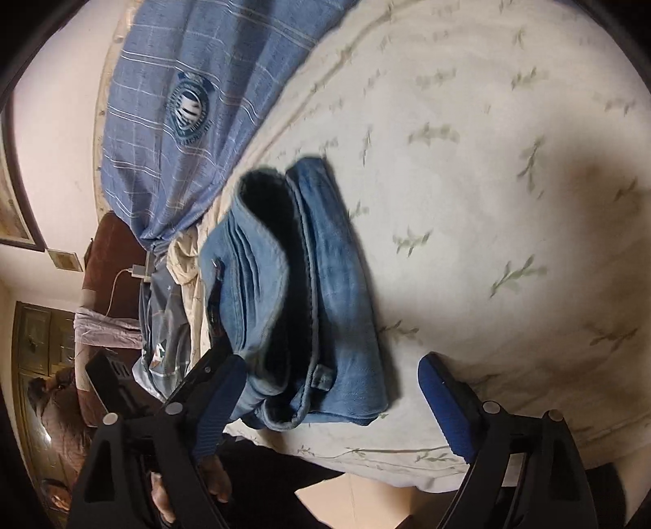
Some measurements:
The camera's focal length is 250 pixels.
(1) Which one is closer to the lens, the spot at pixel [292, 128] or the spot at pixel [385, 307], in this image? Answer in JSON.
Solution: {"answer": "spot at pixel [385, 307]"}
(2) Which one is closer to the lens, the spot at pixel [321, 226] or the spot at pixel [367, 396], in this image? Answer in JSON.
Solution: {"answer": "spot at pixel [367, 396]"}
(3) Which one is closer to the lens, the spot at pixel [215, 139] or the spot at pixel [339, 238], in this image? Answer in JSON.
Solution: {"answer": "spot at pixel [339, 238]"}
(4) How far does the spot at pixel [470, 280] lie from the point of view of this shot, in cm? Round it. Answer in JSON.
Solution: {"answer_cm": 10}
